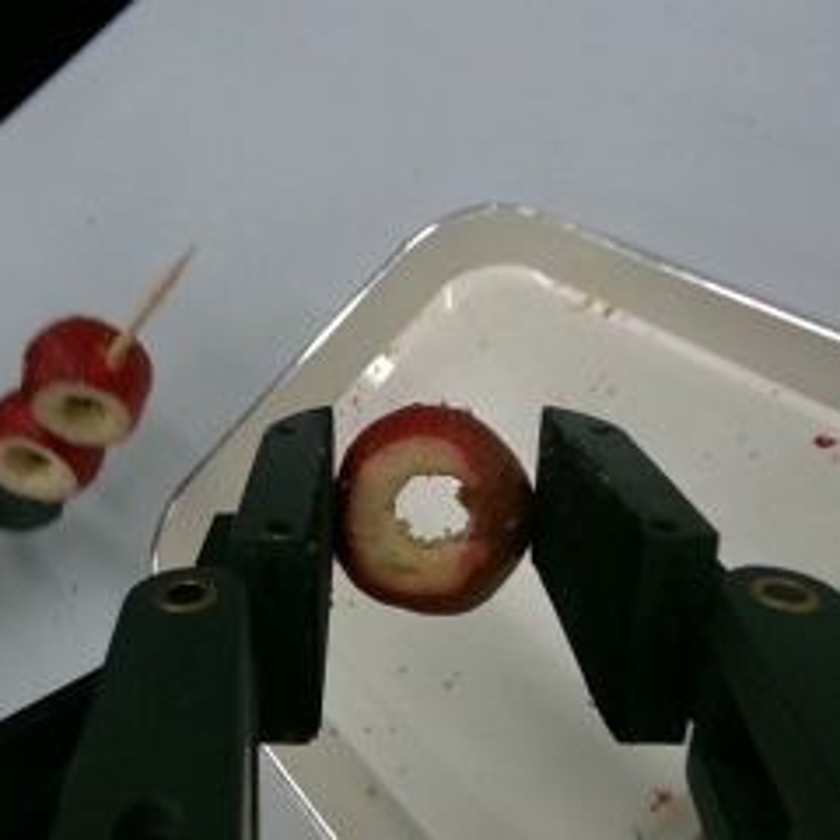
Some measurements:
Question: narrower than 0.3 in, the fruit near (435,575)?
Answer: No

